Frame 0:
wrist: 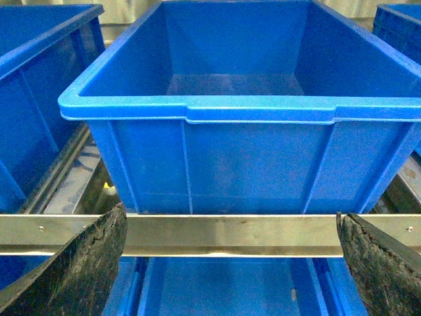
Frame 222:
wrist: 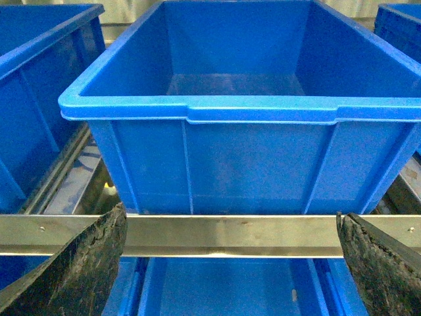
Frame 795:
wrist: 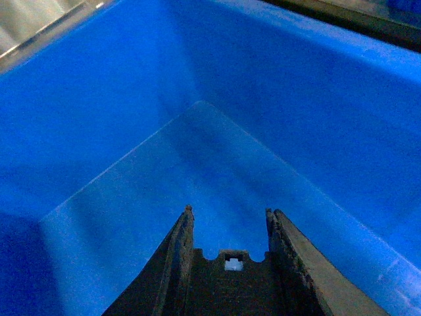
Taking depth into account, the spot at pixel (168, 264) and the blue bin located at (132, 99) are 29.5 cm apart.
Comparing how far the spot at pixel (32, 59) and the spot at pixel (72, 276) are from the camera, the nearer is the spot at pixel (32, 59).
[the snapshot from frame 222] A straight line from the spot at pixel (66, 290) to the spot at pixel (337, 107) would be 20.9 cm long.
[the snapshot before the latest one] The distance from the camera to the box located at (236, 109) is 20.3 cm.
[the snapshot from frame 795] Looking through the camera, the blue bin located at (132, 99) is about 33.1 cm away.
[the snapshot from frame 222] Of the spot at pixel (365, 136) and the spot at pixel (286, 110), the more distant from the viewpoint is the spot at pixel (365, 136).
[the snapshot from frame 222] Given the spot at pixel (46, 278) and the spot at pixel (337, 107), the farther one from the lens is the spot at pixel (337, 107).
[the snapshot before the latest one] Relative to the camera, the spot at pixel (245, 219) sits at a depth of 28.7 cm.
